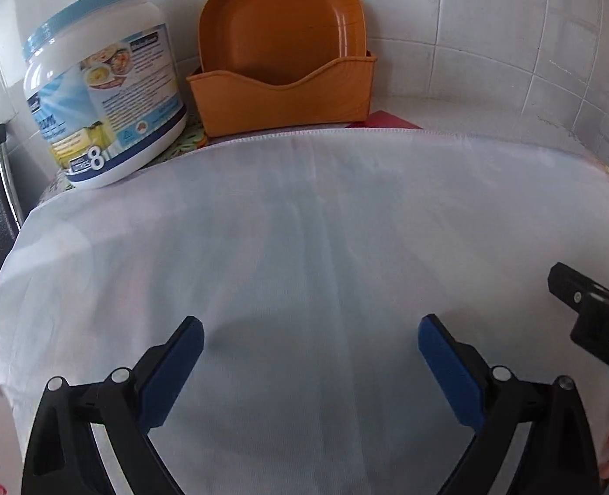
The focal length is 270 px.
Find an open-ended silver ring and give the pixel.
The camera can't see the open-ended silver ring from here.
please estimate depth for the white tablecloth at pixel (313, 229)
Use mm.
150 millimetres
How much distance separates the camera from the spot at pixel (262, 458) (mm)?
83 millimetres
